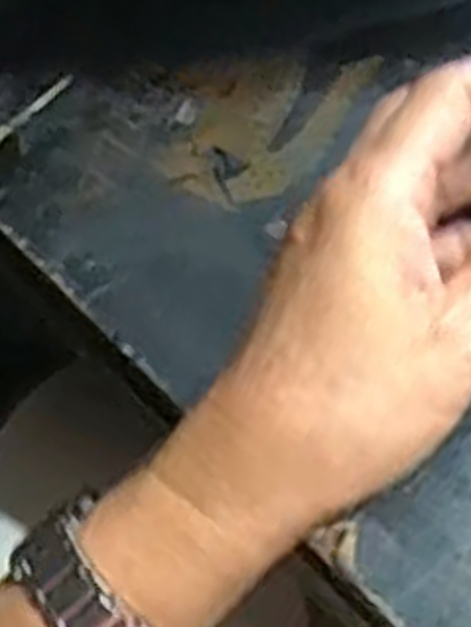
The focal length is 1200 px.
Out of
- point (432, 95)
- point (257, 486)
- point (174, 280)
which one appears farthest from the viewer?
point (174, 280)

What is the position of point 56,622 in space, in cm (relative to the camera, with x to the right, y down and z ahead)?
(-4.2, 7.3, 28.1)

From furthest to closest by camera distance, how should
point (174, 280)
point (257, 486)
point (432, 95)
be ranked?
point (174, 280) > point (432, 95) > point (257, 486)

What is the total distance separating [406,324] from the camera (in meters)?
0.28

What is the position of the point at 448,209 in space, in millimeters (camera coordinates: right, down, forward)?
(62, -30, 353)

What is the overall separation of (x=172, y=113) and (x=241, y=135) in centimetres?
2.4

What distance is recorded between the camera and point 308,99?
0.39 m

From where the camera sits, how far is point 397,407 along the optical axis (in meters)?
0.28

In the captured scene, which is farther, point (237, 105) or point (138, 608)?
point (237, 105)

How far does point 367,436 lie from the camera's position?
0.28 m

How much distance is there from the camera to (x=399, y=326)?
0.28 meters

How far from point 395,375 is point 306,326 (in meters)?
0.02

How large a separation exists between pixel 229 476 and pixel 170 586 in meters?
0.03

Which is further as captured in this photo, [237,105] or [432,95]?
[237,105]

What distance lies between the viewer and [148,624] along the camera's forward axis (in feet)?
0.93

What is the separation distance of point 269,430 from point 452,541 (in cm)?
8.8

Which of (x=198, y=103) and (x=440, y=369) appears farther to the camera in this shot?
(x=198, y=103)

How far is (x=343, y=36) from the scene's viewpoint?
0.39 meters

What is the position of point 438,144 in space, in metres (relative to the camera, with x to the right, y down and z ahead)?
(0.051, -0.042, 0.306)

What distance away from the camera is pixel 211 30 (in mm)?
388

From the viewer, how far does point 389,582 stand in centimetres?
32.8

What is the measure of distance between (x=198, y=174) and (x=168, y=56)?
0.04 m
